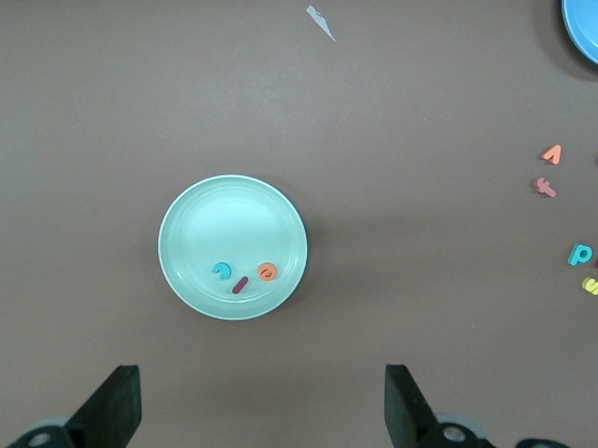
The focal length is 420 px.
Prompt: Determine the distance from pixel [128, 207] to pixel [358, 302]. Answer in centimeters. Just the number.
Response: 34.6

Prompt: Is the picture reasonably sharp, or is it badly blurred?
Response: Reasonably sharp

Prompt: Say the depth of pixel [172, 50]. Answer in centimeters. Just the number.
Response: 52.9

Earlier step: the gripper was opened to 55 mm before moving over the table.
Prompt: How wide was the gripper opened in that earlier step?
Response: The gripper was opened to 55 mm.

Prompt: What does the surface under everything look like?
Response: A plain, flat grey-brown surface

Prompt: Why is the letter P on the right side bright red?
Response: The letter P on the right is actually blue, not red.

